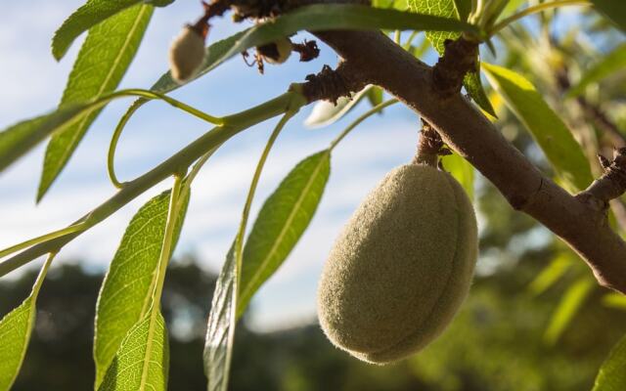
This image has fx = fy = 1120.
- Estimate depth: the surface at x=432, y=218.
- about 195 mm
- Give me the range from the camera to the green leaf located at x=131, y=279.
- about 217 mm
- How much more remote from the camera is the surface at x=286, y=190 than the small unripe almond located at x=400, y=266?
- about 49 mm
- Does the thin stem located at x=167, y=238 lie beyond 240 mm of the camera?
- no
